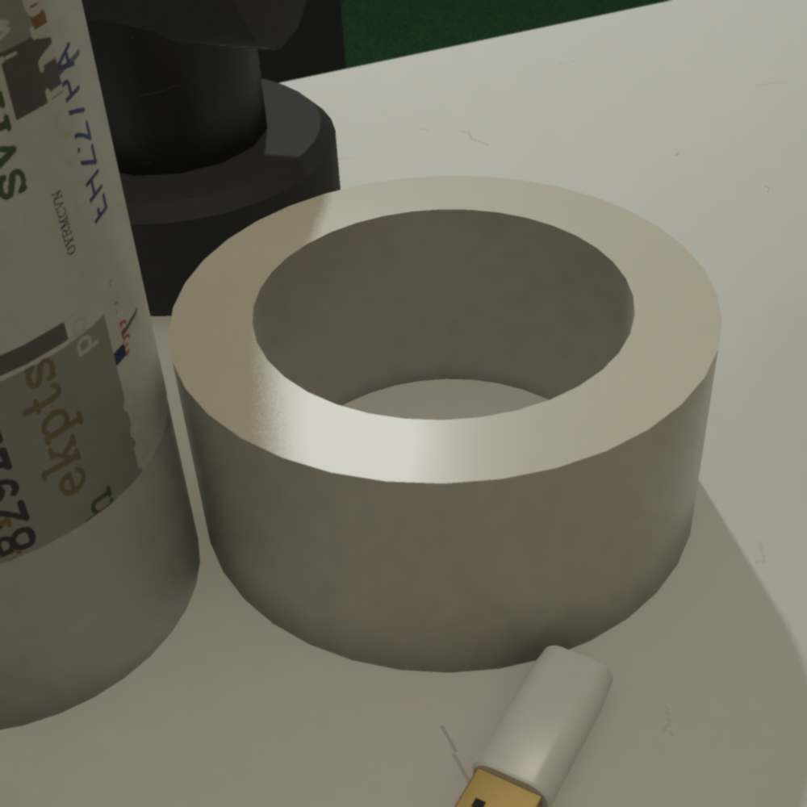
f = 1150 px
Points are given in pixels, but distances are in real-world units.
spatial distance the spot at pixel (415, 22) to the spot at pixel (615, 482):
284.8 cm
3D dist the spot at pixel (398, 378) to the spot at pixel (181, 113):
9.1 cm
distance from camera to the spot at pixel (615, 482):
19.8 cm
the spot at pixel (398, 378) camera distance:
28.7 cm
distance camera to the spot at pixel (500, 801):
18.7 cm
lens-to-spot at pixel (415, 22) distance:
287.5 cm
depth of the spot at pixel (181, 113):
30.0 cm
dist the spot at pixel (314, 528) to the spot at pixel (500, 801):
5.5 cm
